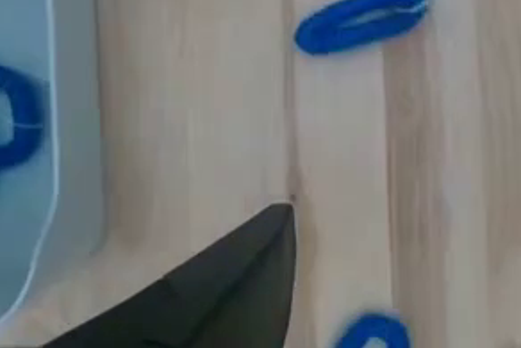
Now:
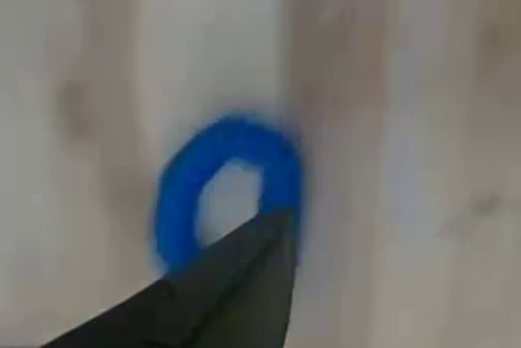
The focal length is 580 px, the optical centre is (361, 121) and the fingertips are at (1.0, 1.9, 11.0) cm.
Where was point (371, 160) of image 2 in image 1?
[444, 330]
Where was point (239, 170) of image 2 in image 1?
[375, 345]
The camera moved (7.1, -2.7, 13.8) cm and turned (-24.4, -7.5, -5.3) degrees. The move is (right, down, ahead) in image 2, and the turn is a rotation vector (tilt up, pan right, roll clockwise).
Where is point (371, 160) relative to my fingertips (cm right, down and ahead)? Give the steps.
Same point in image 1: (444, 330)
Lens distortion: small
Without the rotation = (444, 330) rotated by (24.4, 7.5, 5.3) degrees = (509, 86)
Shift in x = 509 - 371 = 138 px
Pixels from centre = 509 - 361 = 148 px
Depth = (focal length * move right - pixels from centre * move ahead) / shift = (580 * 7.1 - 148 * 13.8) / 138 = (4118 - 2042.4) / 138 = 2075.6 / 138 = 15.0 cm
Right of the camera = (x - centre x) * depth / focal length = (371 - 361) * 15.0 / 580 = 0.3 cm
Down from the camera = (y - centre y) * depth / focal length = (160 - 121) * 15.0 / 580 = 1.0 cm
From the fingertips = (right, down, depth) - fingertips = (0.3, 1.0, 15.0) - (1.0, 1.9, 11.0) = (-0.7, -0.9, 4.0) cm
Between the fingers? no
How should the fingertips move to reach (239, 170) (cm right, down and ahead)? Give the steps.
Same point in image 1: (375, 345)
Lens distortion: small
Without the rotation = (375, 345) rotated by (24.4, 7.5, 5.3) degrees = (441, 92)
Shift in x = 441 - 239 = 202 px
Pixels from centre = 441 - 361 = 80 px
Depth = (focal length * move right - pixels from centre * move ahead) / shift = (580 * 7.1 - 80 * 13.8) / 202 = (4118 - 1104) / 202 = 3014 / 202 = 14.9 cm
Right of the camera = (x - centre x) * depth / focal length = (239 - 361) * 14.9 / 580 = -3.1 cm
Down from the camera = (y - centre y) * depth / focal length = (170 - 121) * 14.9 / 580 = 1.3 cm
From the fingertips = (right, down, depth) - fingertips = (-3.1, 1.3, 14.9) - (1.0, 1.9, 11.0) = (-4.1, -0.6, 3.9) cm
Between the fingers? no
